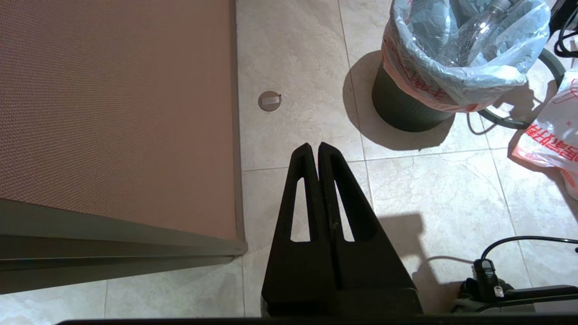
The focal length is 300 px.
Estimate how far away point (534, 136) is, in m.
0.67
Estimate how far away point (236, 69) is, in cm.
80.0
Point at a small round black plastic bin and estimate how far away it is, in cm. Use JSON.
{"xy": [402, 111], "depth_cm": 67.5}
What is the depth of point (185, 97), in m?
0.37
